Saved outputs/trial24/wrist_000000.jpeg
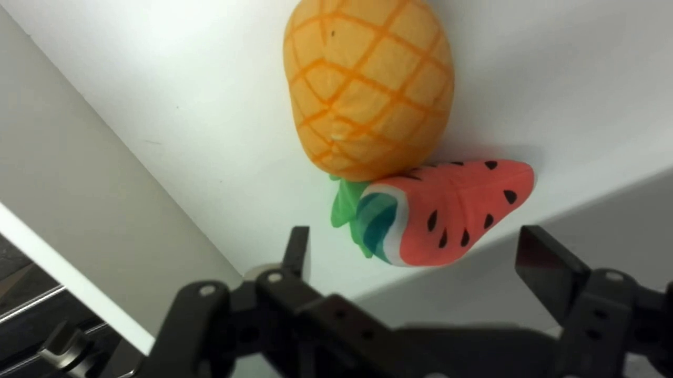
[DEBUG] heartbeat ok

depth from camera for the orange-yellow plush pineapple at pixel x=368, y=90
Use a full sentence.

In this image, the depth of the orange-yellow plush pineapple at pixel x=368, y=90 is roughly 0.166 meters.

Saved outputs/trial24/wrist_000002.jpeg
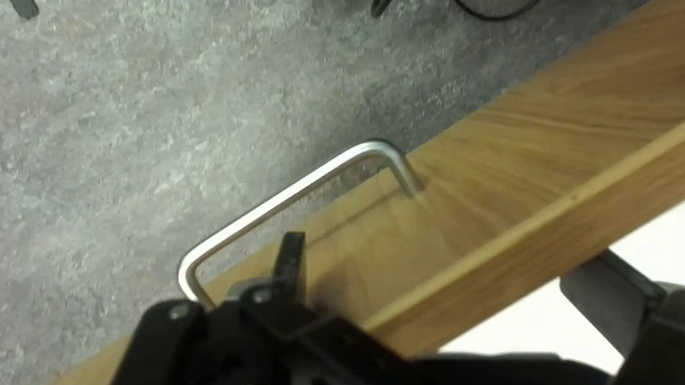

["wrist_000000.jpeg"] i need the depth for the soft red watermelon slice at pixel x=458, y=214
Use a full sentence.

From where the picture was taken, the soft red watermelon slice at pixel x=458, y=214 is about 0.202 meters away.

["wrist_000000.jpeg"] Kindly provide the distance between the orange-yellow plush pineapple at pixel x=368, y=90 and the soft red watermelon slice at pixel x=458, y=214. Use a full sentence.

Going straight from the orange-yellow plush pineapple at pixel x=368, y=90 to the soft red watermelon slice at pixel x=458, y=214 covers 0.083 meters.

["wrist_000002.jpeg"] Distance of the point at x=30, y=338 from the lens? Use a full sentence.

Relative to the camera, the point at x=30, y=338 sits at a depth of 1.020 meters.

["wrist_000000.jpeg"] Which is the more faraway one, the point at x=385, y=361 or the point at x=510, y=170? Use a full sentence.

Of the point at x=385, y=361 and the point at x=510, y=170, the one farther from the camera is the point at x=510, y=170.

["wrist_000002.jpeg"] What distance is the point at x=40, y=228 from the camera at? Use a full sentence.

The image puts the point at x=40, y=228 at a depth of 0.967 meters.

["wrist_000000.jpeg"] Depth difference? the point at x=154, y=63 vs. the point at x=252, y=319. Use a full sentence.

Taking the point at x=252, y=319 as the reference, the point at x=154, y=63 is farther away by 0.111 meters.

